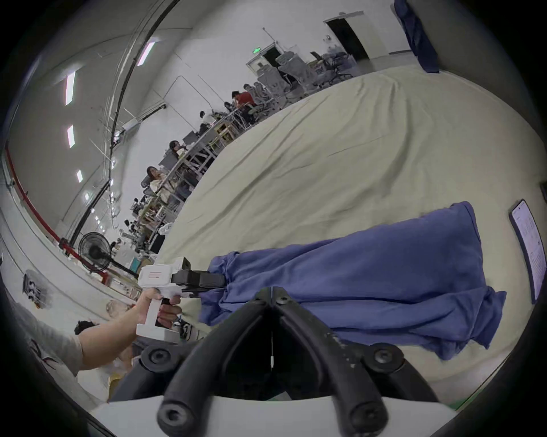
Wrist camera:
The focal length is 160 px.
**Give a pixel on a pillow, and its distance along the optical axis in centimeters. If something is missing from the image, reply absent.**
absent

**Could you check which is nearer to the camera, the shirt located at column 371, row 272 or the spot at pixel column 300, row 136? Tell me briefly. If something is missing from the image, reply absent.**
The shirt located at column 371, row 272, it seems.

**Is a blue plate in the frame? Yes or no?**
No

